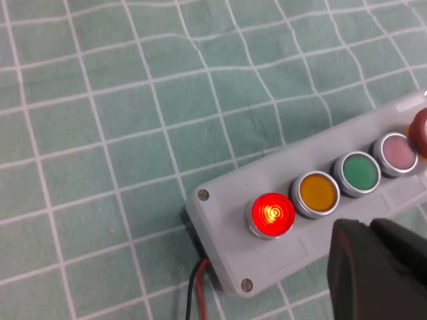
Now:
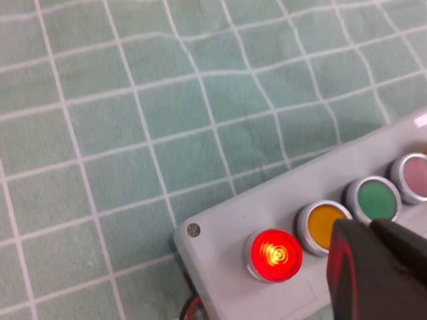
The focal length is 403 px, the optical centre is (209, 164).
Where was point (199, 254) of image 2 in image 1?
[208, 214]
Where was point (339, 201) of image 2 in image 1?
[327, 172]
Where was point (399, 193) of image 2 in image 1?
[380, 165]
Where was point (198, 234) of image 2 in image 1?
[207, 198]
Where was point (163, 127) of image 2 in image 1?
[176, 115]
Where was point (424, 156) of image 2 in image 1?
[403, 135]
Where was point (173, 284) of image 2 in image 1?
[185, 250]
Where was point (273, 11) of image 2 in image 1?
[274, 16]
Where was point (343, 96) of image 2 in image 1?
[336, 90]
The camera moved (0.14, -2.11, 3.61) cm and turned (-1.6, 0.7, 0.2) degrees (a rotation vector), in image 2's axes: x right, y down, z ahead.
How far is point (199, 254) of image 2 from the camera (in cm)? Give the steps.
Match in image 1: (208, 214)
Lens distortion: small
With the camera's turn undone = (208, 214) rotated by (1.6, -0.7, -0.2) degrees = (203, 203)
Parallax in y = 203 - 254 = -51 px
Pixels from centre = 203 - 164 = 39 px
Depth = (focal length * move down - pixels from centre * move ahead) / parallax = (403 * (-2.11) - 39 * 3.61) / (-51) = (-850.33 - 140.79) / (-51) = -991.12 / (-51) = 19.4 cm
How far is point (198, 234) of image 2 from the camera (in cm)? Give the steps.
Match in image 1: (207, 198)
Lens distortion: small
With the camera's turn undone = (207, 198) rotated by (1.6, -0.7, -0.2) degrees = (202, 187)
Parallax in y = 187 - 234 = -47 px
Pixels from centre = 187 - 164 = 23 px
Depth = (focal length * move down - pixels from centre * move ahead) / parallax = (403 * (-2.11) - 23 * 3.61) / (-47) = (-850.33 - 83.03) / (-47) = -933.36 / (-47) = 19.9 cm
